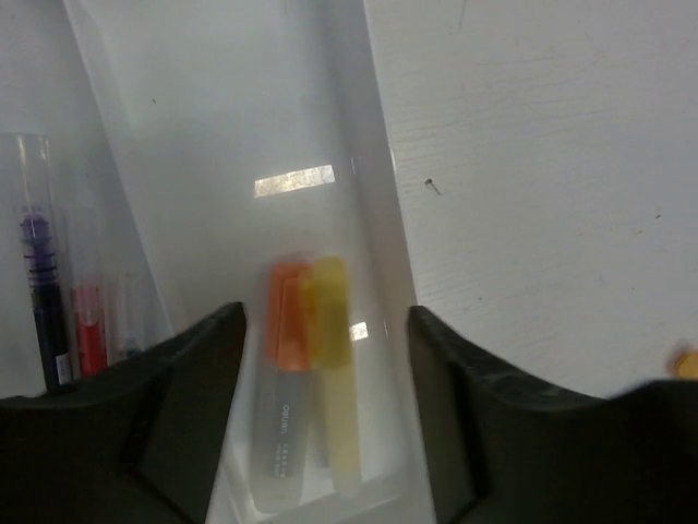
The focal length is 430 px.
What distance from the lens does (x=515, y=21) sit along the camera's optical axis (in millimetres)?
207

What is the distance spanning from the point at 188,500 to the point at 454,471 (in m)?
0.061

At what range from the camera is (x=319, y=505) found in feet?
0.715

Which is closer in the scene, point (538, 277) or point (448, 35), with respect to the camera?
point (448, 35)

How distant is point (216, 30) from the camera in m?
0.169

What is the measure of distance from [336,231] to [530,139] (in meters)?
0.114

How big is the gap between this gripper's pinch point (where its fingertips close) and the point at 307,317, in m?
0.034

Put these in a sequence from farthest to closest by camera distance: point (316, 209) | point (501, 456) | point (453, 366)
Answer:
point (316, 209) → point (453, 366) → point (501, 456)

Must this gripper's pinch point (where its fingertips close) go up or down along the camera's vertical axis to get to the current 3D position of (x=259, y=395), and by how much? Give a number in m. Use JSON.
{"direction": "down", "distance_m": 0.043}

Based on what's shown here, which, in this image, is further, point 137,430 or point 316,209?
point 316,209

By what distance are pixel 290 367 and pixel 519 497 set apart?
132 millimetres

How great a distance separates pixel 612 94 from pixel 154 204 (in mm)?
240

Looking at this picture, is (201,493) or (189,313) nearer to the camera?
(201,493)

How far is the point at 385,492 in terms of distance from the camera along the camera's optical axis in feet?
0.750

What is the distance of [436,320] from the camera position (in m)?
0.125

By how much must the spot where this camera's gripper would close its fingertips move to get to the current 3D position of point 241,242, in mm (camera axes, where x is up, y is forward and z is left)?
(27, 36, 38)

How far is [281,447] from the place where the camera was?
20.3cm

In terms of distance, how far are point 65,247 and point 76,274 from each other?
0.011 m

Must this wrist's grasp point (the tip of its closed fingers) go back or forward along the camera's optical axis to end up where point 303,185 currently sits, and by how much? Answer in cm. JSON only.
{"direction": "forward", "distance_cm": 4.0}

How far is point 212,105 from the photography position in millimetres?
173

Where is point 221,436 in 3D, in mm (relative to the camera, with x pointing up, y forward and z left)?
(-50, 126, 35)

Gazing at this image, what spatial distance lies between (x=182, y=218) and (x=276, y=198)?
40mm

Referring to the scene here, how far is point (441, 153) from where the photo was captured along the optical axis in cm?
20.8

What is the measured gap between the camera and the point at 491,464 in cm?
6.8

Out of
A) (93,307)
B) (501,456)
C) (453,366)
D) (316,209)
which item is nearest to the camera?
(501,456)

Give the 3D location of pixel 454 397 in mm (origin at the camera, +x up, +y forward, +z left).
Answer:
(-28, 90, -24)

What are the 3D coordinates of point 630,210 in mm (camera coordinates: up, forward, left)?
(32, 246, -169)
